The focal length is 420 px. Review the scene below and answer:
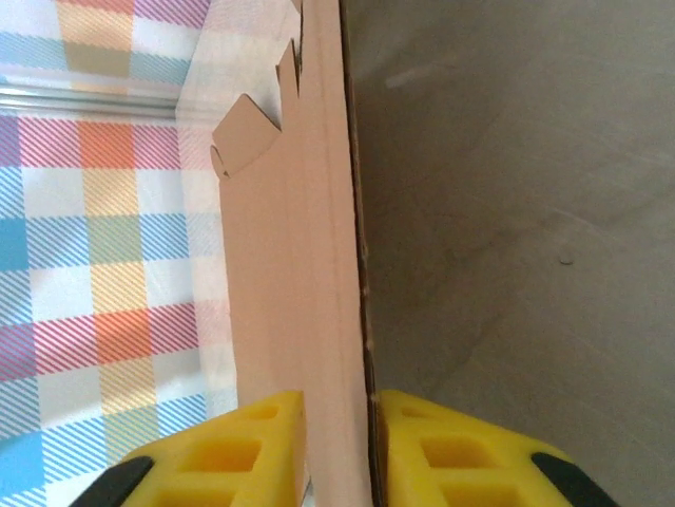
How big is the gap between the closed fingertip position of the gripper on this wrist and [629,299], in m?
0.091

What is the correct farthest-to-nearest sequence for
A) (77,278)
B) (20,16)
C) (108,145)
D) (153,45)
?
1. (108,145)
2. (77,278)
3. (153,45)
4. (20,16)

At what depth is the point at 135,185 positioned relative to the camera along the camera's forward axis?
0.776 m

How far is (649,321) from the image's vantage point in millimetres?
115

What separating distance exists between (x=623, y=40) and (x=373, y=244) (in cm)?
14.1

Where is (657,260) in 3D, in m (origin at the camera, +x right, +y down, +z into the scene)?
(0.089, 0.001, 0.112)

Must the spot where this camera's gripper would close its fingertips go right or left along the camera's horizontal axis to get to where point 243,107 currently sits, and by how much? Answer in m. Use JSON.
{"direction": "left", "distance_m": 0.083}

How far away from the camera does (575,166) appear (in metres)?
0.130

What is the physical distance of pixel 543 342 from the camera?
14.4cm

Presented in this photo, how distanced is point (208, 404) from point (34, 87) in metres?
0.608

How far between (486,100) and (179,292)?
0.736 m

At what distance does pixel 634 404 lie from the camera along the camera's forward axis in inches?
4.72

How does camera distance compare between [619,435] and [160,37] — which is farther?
[160,37]

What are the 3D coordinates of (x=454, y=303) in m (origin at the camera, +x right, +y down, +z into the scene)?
(0.053, 0.021, 0.181)

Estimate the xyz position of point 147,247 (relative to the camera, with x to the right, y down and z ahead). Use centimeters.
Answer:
(-34.7, -1.3, 77.4)

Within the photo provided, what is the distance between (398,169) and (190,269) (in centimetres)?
67.7

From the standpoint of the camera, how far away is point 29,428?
660mm

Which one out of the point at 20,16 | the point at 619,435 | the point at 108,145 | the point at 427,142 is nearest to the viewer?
the point at 619,435

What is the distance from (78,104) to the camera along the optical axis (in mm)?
726

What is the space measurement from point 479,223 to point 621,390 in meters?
0.073

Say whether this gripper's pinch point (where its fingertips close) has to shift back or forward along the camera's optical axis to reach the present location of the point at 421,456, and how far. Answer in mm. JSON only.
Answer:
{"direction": "back", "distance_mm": 30}

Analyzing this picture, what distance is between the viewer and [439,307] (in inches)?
7.45

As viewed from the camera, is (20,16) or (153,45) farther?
(153,45)

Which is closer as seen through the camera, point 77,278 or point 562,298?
point 562,298

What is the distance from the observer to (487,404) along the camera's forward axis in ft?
0.551

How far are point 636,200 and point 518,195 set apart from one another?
0.038 meters

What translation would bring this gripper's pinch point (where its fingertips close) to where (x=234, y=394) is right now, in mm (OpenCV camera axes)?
(-128, 145, 440)
